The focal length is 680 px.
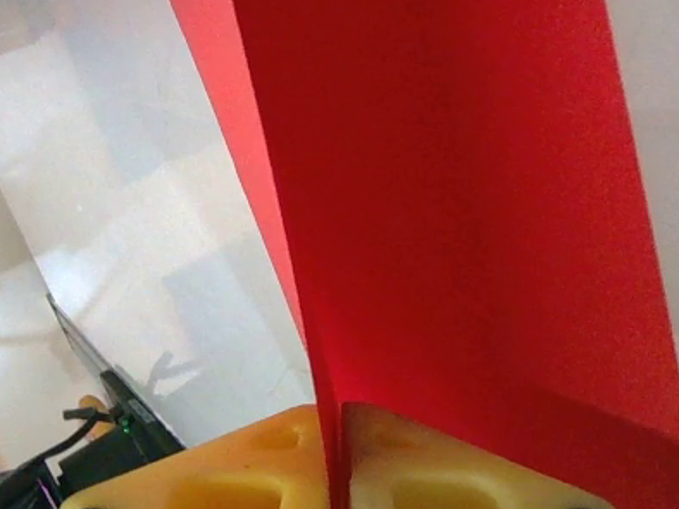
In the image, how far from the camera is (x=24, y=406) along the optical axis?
76.0 cm

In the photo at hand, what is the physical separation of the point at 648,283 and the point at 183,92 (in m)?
0.122

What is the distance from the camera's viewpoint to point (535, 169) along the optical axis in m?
0.082

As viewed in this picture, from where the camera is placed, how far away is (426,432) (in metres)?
0.083

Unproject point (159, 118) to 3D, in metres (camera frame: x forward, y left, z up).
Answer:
(0.189, 0.051, 0.039)

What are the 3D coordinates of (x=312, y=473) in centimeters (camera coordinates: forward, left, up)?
(7.3, 0.3, -2.3)

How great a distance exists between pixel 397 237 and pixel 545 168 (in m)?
0.024

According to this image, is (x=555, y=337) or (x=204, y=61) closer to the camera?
(x=555, y=337)

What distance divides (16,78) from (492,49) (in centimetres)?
32.4

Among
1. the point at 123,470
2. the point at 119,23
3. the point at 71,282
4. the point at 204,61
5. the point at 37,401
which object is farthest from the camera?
the point at 37,401

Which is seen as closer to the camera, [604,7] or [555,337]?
[604,7]

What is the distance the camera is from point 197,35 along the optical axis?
143 mm

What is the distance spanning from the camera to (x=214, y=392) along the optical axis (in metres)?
0.292

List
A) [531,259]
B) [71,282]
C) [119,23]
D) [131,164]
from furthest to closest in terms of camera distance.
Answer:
[71,282] > [131,164] > [119,23] > [531,259]

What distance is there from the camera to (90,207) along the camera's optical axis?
1.081 feet

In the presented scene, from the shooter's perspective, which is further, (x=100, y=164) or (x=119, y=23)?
(x=100, y=164)

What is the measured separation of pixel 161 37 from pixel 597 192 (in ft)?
0.391

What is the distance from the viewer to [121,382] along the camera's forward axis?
54.8 centimetres

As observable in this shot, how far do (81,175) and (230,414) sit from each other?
0.130 metres

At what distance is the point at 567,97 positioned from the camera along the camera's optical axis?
0.075 meters

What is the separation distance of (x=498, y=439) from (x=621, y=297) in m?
0.036

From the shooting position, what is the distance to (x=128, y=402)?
51.6cm

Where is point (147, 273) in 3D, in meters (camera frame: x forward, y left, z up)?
(0.295, 0.084, -0.008)
